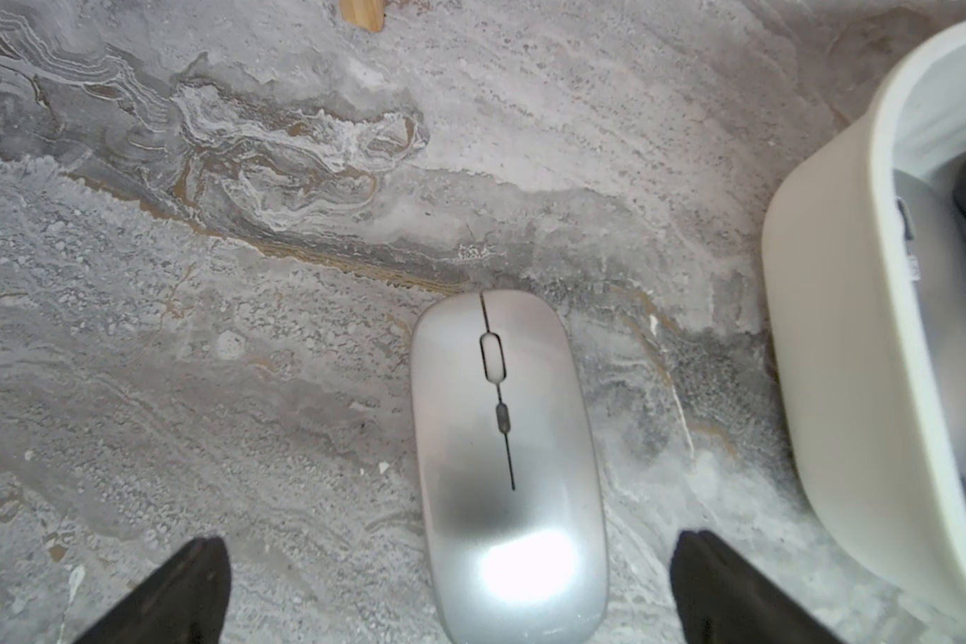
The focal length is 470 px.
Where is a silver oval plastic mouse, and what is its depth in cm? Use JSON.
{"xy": [516, 541], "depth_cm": 13.9}
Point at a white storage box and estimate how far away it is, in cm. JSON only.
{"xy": [886, 464], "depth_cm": 11.8}
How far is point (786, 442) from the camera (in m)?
0.168
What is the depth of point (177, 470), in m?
0.164
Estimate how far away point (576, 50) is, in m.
0.198
